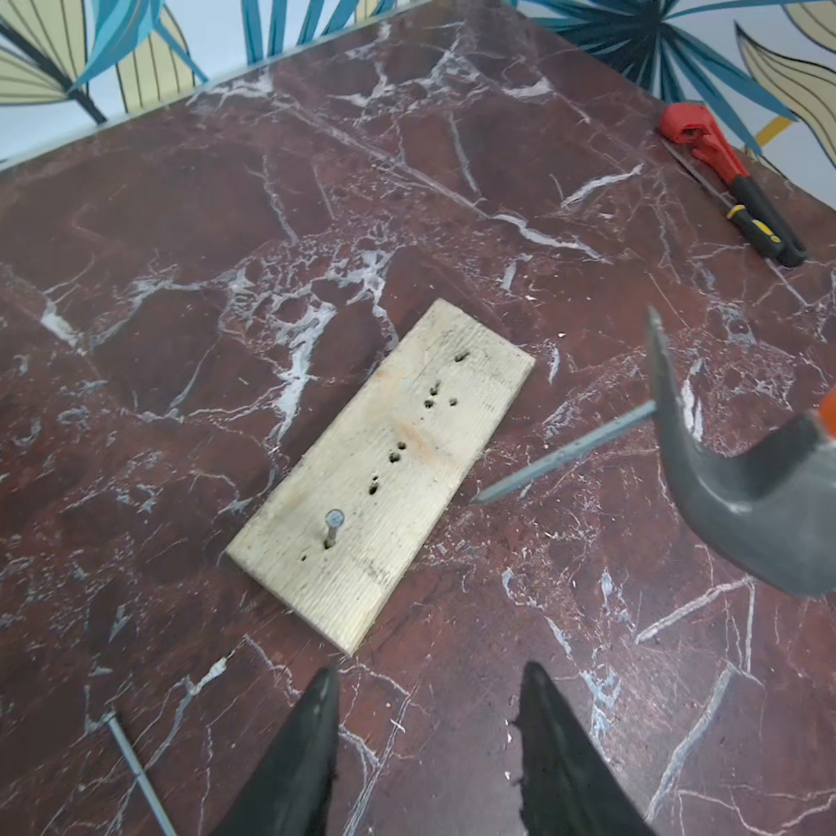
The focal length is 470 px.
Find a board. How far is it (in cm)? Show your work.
Position in the image: (384, 468)
Endpoints: (287, 604), (473, 319)
Span in the image = sqrt((473 - 287)**2 + (604 - 319)**2) = 340 px
Physical span ~ 19.9 cm
Distance from the camera = focal length * physical span / span in the image = 470 * 19.9 / 340 = 27.5 cm
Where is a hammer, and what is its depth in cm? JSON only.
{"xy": [793, 506], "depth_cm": 11.2}
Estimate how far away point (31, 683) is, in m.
0.233
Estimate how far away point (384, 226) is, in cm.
40.7
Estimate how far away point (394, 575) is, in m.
0.241
